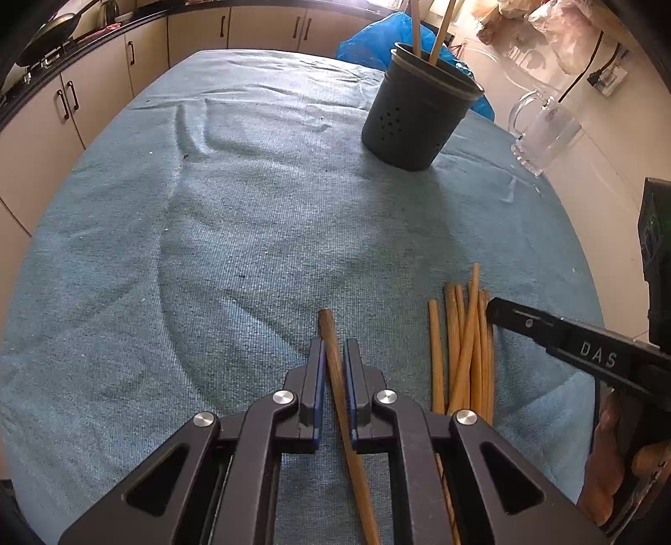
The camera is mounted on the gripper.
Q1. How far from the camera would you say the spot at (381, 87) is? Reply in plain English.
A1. Its depth is about 16.7 centimetres.

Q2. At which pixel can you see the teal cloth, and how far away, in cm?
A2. (209, 209), 14.5 centimetres

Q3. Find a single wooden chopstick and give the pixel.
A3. (326, 323)

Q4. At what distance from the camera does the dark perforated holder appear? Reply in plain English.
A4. Around 16.7 centimetres.

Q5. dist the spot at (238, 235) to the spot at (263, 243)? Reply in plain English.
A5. Straight line: 1.6 centimetres.

